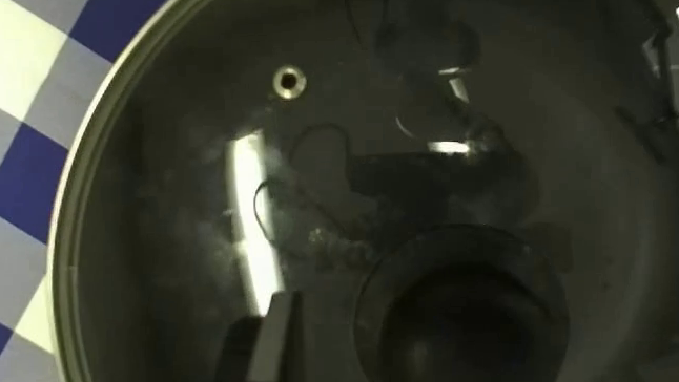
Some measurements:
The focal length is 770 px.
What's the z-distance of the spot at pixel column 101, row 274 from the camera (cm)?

The camera is 25.3cm from the spot at pixel column 101, row 274.

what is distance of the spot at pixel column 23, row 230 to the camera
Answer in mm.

Looks like 351mm.

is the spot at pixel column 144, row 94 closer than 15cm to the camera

no

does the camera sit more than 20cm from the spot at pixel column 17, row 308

yes

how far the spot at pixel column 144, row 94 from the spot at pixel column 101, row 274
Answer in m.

~0.061m

